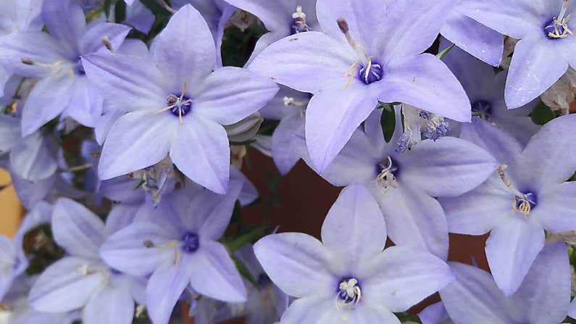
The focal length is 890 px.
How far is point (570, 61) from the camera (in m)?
0.17
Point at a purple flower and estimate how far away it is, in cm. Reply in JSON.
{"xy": [365, 56], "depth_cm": 16.8}
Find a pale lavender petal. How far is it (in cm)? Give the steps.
Pixel: (305, 61)
Opposite edges: (250, 64), (356, 59)
Size in pixels = √((356 - 250)² + (64 - 59)²) = 106 px
Actual size ≈ 2.0 cm
Depth = focal length · actual size / size in pixels = 890 · 2.0 / 106 = 16.8 cm
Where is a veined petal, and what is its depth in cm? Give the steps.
Pixel: (403, 277)
Opposite edges: (362, 284), (450, 270)
Size in pixels = √((450 - 362)² + (284 - 270)²) = 89 px
Actual size ≈ 1.7 cm
Depth = focal length · actual size / size in pixels = 890 · 1.7 / 89 = 17.0 cm
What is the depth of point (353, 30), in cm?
16.8
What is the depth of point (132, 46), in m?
0.20
